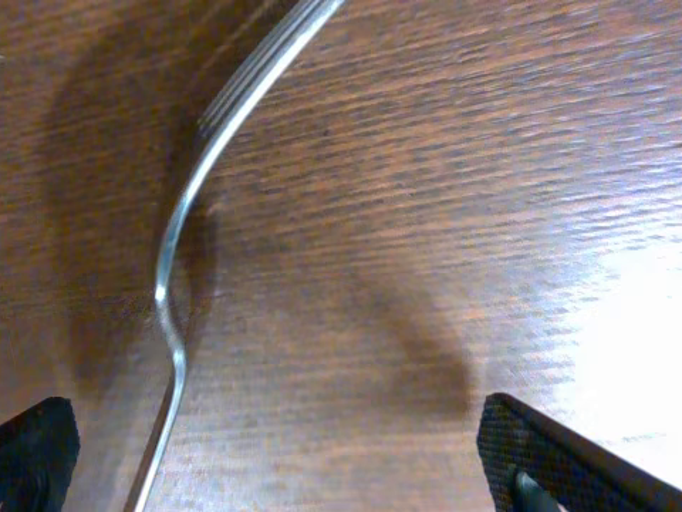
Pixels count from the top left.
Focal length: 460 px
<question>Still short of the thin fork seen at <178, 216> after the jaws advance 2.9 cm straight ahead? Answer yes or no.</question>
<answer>No.</answer>
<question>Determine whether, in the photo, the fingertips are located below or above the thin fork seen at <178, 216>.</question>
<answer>Below.</answer>
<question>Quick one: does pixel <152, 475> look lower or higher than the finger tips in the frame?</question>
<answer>Lower.</answer>
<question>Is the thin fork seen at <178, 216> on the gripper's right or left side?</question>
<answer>left</answer>
